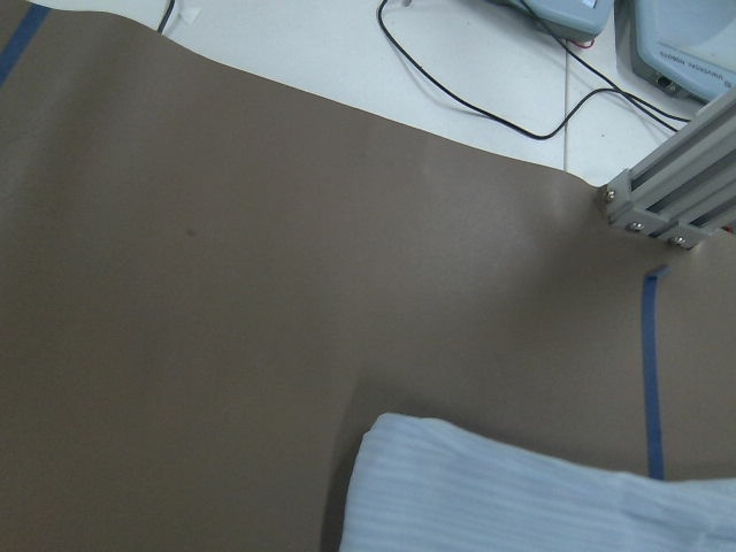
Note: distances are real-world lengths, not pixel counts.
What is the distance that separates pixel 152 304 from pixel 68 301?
0.121 feet

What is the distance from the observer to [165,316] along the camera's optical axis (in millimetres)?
259

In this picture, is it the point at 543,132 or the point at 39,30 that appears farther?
the point at 543,132

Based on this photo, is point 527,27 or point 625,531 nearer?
point 625,531

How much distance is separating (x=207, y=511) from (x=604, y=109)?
0.539 meters

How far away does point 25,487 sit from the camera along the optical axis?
0.712ft

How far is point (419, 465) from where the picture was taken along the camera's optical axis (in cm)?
26.3

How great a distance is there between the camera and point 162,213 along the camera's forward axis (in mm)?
279

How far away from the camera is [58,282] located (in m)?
0.252

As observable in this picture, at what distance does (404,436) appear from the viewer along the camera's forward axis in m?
0.265

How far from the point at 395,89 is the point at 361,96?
0.118ft

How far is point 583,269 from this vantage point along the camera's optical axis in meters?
0.337

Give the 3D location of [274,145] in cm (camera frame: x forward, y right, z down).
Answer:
(31.4, -5.5, -7.8)

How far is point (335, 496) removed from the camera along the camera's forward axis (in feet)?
0.812

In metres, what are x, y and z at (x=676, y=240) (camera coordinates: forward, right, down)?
(0.354, 0.204, -0.025)

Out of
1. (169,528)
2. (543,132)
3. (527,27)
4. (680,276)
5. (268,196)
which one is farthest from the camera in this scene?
(527,27)

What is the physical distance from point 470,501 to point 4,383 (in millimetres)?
220

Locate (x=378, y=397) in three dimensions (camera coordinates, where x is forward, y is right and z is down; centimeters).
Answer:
(27.1, 0.5, 6.0)

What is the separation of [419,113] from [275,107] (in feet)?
0.673

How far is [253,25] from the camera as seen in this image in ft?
1.584

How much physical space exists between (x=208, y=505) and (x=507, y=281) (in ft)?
0.656

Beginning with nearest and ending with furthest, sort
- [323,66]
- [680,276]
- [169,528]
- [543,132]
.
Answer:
[169,528] → [680,276] → [323,66] → [543,132]

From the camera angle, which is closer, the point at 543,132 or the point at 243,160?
the point at 243,160
